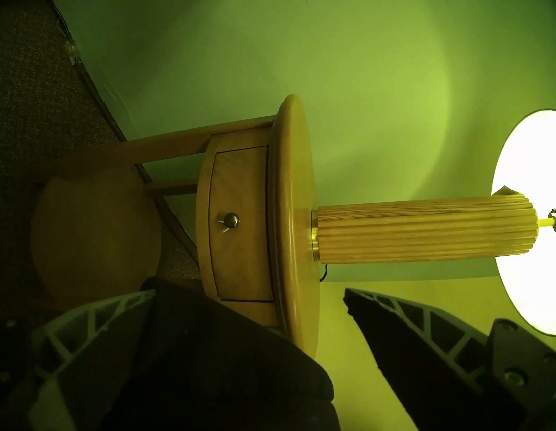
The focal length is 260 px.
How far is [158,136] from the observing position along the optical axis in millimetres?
433

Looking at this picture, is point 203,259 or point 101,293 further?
point 101,293

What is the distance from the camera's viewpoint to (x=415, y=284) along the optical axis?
124.9cm

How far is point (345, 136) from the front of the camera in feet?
2.47

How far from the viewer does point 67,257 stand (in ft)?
1.59

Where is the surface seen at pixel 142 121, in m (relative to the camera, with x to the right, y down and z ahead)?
(-0.429, -0.305, 0.772)

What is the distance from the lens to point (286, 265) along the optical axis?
27.8cm

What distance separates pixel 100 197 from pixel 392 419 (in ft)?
4.09

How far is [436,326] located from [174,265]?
115.5 cm

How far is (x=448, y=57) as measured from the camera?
56.0 cm

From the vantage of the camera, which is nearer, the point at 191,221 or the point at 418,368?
the point at 418,368

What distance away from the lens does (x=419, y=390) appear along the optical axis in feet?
0.21

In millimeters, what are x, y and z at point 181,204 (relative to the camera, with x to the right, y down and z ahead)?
(-409, -48, 1067)

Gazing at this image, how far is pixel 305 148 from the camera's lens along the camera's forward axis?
1.539ft

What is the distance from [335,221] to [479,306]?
3.702ft

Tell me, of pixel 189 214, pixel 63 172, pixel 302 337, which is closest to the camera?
pixel 302 337

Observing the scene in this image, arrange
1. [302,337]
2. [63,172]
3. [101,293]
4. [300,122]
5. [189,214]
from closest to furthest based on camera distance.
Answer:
[302,337]
[300,122]
[63,172]
[101,293]
[189,214]

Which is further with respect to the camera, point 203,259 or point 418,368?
point 203,259

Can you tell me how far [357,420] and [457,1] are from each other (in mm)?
1340

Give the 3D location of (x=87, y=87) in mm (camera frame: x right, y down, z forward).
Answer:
(-572, -394, 670)

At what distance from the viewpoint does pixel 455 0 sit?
1.511ft

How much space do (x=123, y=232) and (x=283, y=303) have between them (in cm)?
56.7

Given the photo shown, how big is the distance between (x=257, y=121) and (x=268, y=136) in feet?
0.14
